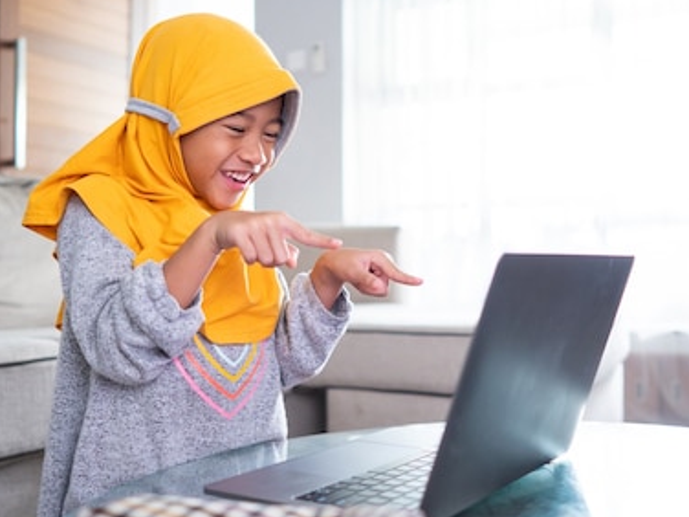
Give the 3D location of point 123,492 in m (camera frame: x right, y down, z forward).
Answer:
(-0.17, 0.18, 0.63)

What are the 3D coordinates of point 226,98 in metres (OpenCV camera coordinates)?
(-0.13, -0.18, 0.87)

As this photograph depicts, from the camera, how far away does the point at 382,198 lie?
3.27 metres

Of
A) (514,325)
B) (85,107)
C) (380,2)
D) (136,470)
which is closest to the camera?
(514,325)

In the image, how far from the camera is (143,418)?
83 centimetres

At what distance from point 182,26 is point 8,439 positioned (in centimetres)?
83

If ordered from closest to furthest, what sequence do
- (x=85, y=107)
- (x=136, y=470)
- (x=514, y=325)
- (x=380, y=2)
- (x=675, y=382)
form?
(x=514, y=325) < (x=136, y=470) < (x=675, y=382) < (x=380, y=2) < (x=85, y=107)

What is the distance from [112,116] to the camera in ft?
13.3

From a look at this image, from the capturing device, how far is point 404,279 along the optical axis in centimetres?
73

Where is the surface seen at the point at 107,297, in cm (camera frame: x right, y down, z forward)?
(-23, 4, 77)

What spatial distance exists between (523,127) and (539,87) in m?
0.16

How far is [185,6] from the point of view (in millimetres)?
4470

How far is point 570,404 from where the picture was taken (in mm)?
671

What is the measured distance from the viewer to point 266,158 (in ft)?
3.03

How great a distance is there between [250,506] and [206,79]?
621 mm

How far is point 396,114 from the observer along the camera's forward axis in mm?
3248

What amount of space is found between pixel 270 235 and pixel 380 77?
2.73 meters

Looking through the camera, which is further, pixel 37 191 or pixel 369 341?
pixel 369 341

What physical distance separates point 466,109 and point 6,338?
2.03 meters

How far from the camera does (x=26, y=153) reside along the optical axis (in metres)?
3.60

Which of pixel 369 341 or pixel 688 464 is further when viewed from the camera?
pixel 369 341

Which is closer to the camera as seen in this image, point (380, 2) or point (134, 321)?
point (134, 321)

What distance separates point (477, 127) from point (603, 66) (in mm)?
526
